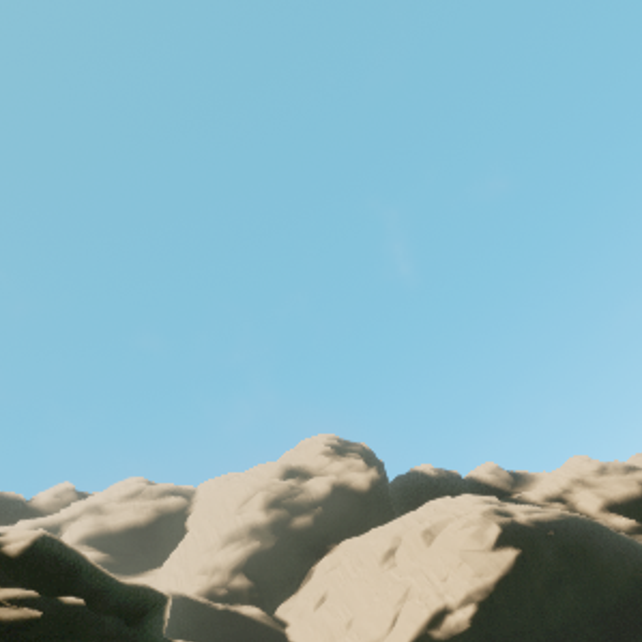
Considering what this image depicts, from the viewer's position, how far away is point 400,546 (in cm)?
6151

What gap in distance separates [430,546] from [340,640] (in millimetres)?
11488

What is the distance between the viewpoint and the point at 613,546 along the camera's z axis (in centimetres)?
6144

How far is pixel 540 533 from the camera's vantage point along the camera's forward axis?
60.1 m

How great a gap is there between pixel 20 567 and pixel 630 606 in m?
58.3

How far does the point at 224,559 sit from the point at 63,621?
62462 mm

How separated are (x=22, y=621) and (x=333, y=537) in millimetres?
69767

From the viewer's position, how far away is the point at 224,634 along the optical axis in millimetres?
61060

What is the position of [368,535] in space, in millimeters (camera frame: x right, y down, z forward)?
(4987, 22518, 68088)

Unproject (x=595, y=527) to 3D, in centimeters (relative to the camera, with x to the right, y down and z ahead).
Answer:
(2656, 2010, 6204)

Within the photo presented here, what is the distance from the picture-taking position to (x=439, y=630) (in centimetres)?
5000

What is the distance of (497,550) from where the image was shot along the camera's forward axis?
183ft

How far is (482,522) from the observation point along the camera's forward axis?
59.8m

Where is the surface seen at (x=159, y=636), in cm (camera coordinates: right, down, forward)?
(-379, 756, 1565)

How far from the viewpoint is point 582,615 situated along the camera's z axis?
183 ft

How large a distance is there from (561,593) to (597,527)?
9.28 metres

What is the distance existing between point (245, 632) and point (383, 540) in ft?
50.3

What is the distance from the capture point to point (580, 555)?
58.4m
